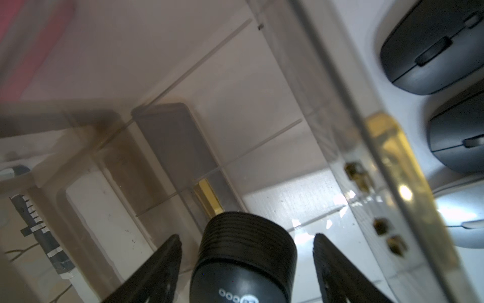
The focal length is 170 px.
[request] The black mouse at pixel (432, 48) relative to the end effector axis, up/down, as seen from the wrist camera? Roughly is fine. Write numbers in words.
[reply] ninety-three millimetres up
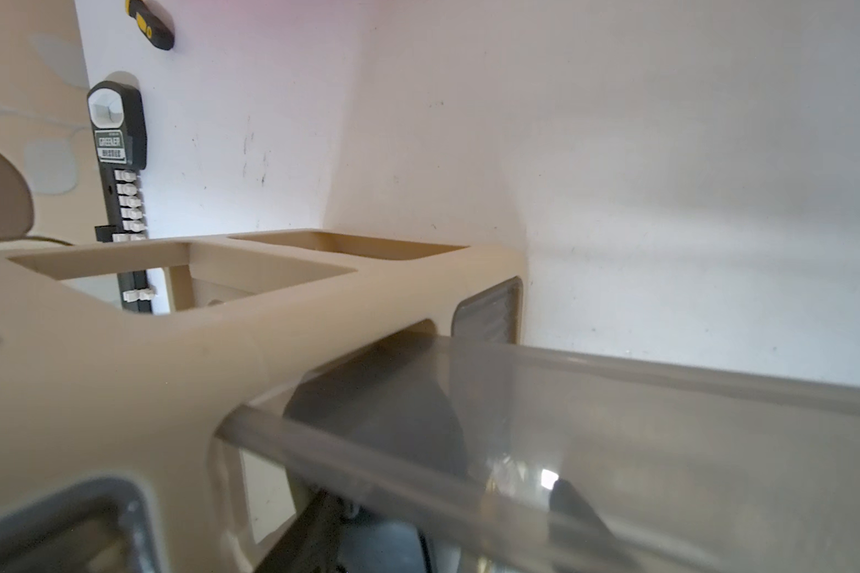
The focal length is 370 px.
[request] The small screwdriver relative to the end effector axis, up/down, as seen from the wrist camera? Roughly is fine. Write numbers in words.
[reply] one hundred thirty-five millimetres up
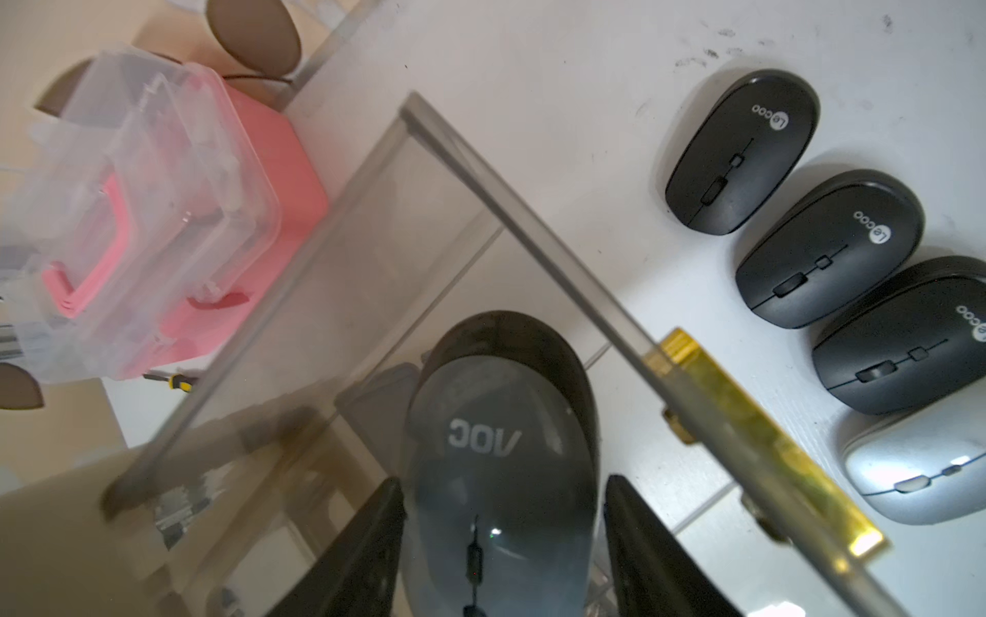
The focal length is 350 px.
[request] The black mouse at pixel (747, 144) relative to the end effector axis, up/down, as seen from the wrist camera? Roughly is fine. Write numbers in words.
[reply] seventy-five millimetres up
